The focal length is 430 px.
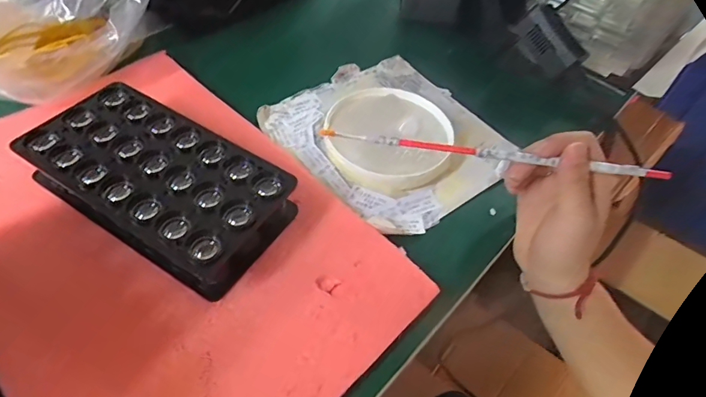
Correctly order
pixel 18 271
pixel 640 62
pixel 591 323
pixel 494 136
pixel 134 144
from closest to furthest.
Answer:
pixel 18 271, pixel 134 144, pixel 591 323, pixel 494 136, pixel 640 62

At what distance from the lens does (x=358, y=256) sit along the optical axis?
330 mm

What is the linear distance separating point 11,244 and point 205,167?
0.142 metres

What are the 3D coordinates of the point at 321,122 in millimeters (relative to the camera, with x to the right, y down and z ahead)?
(-31, -74, 422)

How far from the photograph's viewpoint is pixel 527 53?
1.602 feet

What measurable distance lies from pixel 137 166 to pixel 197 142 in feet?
0.153

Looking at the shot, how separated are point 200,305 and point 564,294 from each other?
0.271 meters

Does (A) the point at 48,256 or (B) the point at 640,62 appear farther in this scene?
(B) the point at 640,62

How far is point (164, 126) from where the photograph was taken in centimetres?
35.0

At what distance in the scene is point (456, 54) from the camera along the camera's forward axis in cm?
53.9

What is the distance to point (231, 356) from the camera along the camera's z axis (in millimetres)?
276

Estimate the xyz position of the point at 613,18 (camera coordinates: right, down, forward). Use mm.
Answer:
(310, -215, 518)

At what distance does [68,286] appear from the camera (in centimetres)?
29.5

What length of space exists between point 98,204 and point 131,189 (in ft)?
0.076

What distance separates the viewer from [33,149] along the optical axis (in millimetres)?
323

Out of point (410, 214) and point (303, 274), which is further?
point (410, 214)

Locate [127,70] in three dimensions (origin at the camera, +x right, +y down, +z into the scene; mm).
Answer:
(-231, -131, 445)

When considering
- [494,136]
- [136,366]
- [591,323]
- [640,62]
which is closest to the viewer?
[136,366]

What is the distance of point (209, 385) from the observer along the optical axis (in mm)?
265

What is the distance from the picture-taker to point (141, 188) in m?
0.309

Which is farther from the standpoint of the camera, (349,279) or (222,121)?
(222,121)

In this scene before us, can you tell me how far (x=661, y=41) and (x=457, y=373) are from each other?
23.86 inches

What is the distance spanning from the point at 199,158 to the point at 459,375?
2.160ft
